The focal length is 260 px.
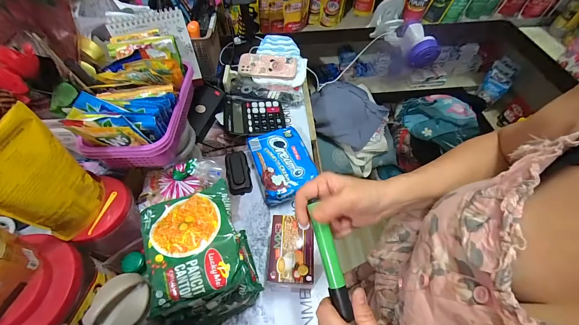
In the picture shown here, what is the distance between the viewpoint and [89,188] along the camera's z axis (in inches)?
14.04

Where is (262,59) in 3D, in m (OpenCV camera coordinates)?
(-0.079, -0.304, 0.771)

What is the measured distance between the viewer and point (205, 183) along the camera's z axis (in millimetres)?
443

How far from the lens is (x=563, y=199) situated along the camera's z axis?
0.184 m

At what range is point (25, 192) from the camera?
0.932 ft

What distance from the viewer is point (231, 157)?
61.4 cm

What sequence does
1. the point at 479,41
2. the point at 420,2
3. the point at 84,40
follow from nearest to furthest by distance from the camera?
the point at 84,40 → the point at 420,2 → the point at 479,41

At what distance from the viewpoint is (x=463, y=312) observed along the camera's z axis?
20.9 centimetres

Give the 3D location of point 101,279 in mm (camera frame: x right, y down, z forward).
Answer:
(-275, 171, 382)

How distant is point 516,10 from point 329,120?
30.29 inches

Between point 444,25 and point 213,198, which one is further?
point 444,25

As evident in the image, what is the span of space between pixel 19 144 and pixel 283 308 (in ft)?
1.407

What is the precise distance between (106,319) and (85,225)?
0.434 feet

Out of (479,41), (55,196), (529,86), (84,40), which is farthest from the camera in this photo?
(479,41)

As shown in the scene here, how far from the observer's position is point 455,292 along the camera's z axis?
224 mm

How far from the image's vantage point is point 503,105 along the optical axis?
1.062 metres

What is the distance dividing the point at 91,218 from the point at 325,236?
323 mm

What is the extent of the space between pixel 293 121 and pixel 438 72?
0.844 m

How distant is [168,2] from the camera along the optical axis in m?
0.763

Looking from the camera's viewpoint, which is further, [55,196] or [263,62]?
[263,62]

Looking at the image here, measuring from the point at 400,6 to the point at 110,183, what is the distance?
2.997 feet

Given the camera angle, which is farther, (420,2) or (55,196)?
(420,2)

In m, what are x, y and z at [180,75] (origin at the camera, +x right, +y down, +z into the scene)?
(-0.189, -0.150, 0.449)
